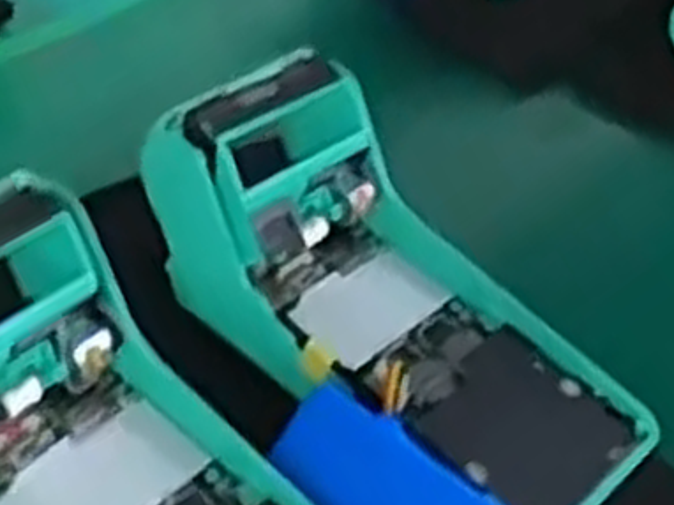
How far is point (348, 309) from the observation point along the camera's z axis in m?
0.436

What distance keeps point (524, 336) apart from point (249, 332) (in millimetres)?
91

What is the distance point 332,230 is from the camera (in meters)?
0.451

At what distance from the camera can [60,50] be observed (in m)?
0.770

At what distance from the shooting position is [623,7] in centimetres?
76.3

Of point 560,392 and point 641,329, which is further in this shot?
point 641,329

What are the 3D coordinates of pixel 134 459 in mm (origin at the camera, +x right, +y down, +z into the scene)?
(-55, 57, 379)

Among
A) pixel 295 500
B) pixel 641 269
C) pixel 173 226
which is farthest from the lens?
pixel 641 269

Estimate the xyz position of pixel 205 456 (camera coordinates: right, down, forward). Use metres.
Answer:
(-0.037, 0.057, 0.383)

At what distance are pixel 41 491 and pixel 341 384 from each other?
88 mm

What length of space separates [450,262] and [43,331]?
148 millimetres

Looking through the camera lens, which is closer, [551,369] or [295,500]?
[295,500]

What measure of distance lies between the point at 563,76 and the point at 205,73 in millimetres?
220

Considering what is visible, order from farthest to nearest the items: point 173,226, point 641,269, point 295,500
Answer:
point 641,269 > point 173,226 > point 295,500

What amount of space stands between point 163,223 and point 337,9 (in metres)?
0.406

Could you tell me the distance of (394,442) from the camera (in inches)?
15.02

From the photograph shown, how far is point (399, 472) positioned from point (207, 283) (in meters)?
0.090

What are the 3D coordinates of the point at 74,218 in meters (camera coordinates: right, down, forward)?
(-0.071, -0.009, 0.370)

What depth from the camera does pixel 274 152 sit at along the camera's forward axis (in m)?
0.475

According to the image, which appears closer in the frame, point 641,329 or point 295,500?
point 295,500

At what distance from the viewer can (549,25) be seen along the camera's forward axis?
74.9 cm

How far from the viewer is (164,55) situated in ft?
2.642

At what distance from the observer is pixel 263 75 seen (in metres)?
0.431
